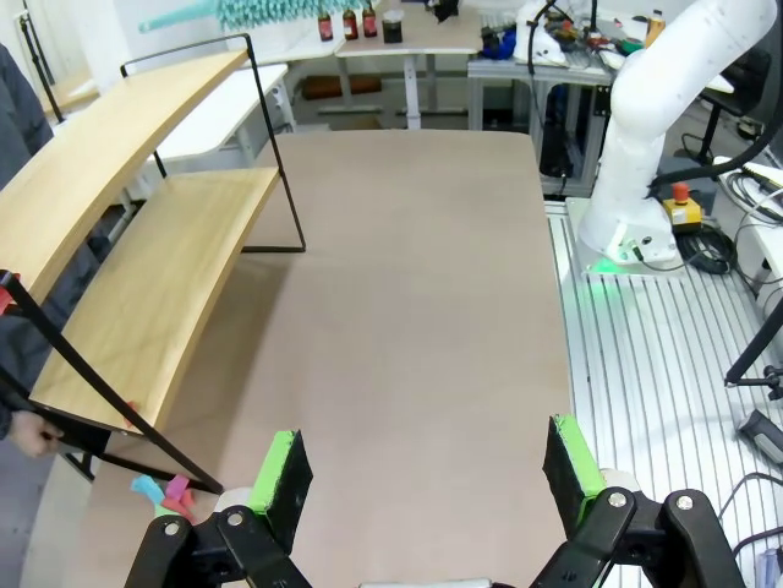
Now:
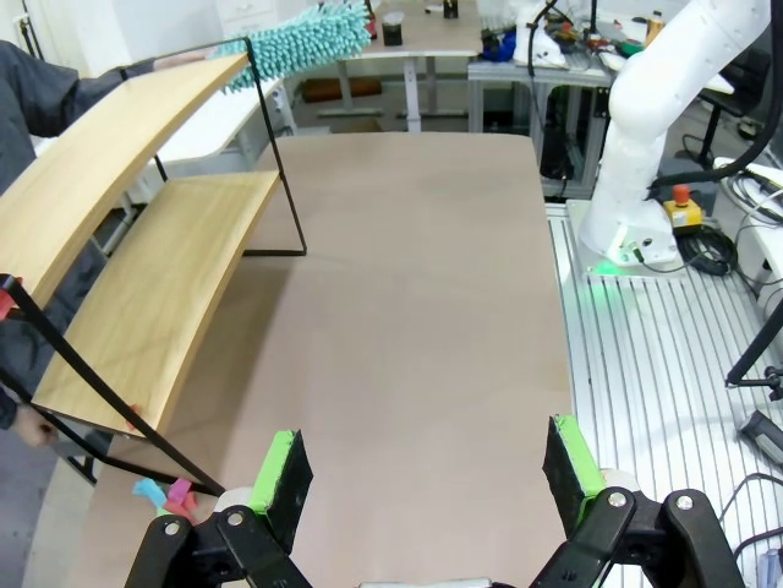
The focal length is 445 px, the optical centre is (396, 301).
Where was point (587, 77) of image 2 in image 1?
[587, 76]
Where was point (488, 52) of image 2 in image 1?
[488, 49]
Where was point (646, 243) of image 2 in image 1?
[645, 241]
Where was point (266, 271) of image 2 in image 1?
[265, 267]
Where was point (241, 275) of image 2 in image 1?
[240, 271]
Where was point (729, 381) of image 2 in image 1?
[728, 380]
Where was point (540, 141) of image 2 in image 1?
[539, 139]
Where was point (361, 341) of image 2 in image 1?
[360, 338]
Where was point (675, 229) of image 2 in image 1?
[675, 227]
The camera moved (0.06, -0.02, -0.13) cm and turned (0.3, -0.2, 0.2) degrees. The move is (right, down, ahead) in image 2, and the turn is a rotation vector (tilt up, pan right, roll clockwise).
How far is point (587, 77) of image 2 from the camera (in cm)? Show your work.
Match in image 1: (587, 76)
Lens distortion: too large to triangulate
Depth by eye: about 161.0 cm
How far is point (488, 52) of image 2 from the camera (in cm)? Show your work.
Match in image 1: (488, 49)
Lens distortion: too large to triangulate
Depth by eye: about 168.2 cm
